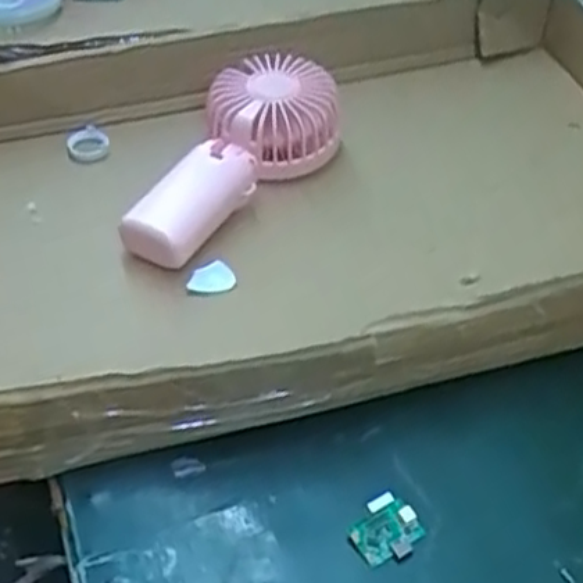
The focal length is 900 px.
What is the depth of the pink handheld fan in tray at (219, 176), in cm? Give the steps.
Opposite edges: (119, 235), (335, 80)
Physical size ≈ 16.5 cm
Size in the image = √((335 − 119)² + (235 − 80)²) = 266 px
Depth = focal length × physical size / size in the image = 900 × 16.5 / 266 = 55.8 cm
